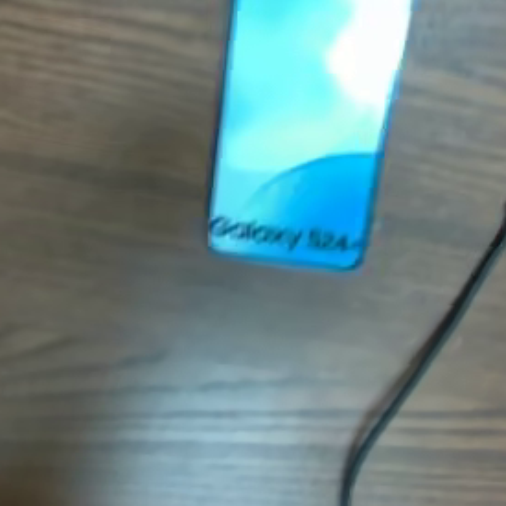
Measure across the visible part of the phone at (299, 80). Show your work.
True size ≈ 7.6 cm
Endpoints: (225, 71), (395, 92)
Size in pixels = √((395 − 225)² + (92 − 71)²) = 171 px
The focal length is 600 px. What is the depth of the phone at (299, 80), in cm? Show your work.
Depth = focal length × true size / size in pixels = 600 × 7.6 / 171 = 26.7 cm
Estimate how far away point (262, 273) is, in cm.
29.6
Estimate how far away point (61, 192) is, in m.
0.292
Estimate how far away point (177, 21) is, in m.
0.268
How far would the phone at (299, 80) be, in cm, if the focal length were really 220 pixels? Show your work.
Depth = focal length × true size / size in pixels = 220 × 7.6 / 171 = 9.8 cm
